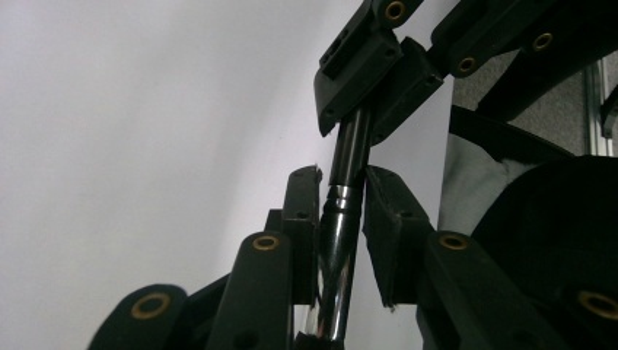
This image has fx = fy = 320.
[INFO] the spot at pixel 133,64 range from camera: 20.4 centimetres.
[INFO] the spot at pixel 105,266 range from camera: 16.9 centimetres.
[INFO] the spot at pixel 535,16 range from camera: 9.3 centimetres.
